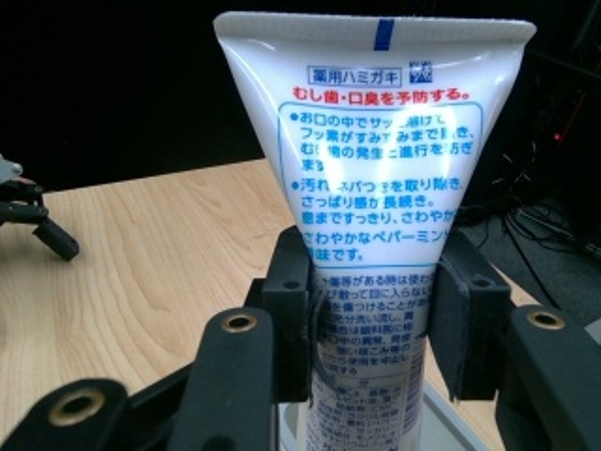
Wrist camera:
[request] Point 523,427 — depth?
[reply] 0.064 metres
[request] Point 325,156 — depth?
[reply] 0.079 metres
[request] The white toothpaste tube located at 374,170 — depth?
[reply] 0.078 metres
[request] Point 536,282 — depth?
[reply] 1.410 metres
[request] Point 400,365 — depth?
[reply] 0.089 metres
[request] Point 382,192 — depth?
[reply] 0.079 metres
